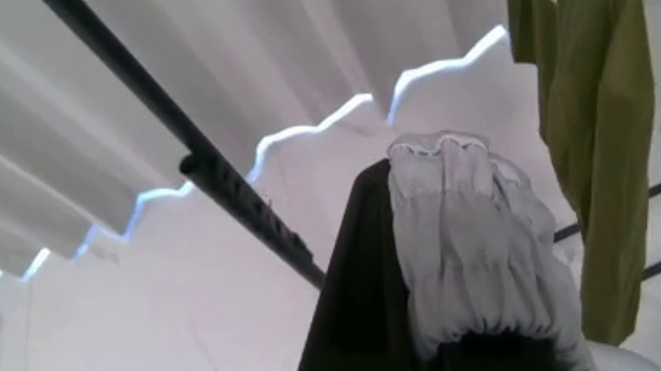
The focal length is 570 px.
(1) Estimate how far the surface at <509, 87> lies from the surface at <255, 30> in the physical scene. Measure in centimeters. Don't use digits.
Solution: sixty-one centimetres
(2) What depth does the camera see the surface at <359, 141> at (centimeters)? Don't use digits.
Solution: one hundred forty-three centimetres
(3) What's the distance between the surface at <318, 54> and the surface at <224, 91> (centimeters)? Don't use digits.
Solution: twenty-four centimetres
